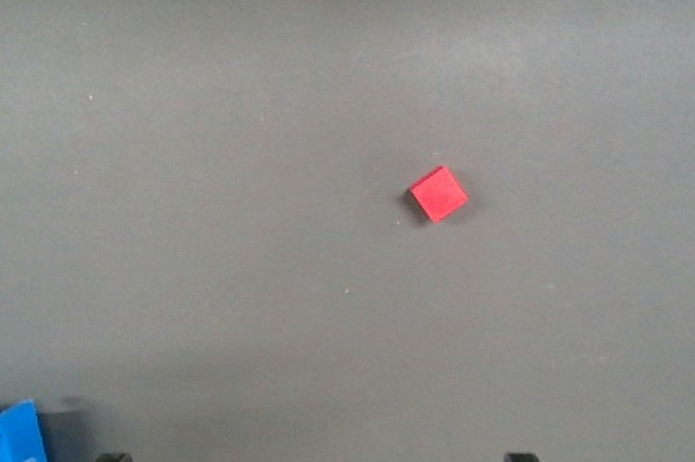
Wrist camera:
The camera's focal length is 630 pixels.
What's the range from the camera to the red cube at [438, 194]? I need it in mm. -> Looks like 544 millimeters.
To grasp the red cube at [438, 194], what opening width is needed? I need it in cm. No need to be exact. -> Looks like 4 centimeters.
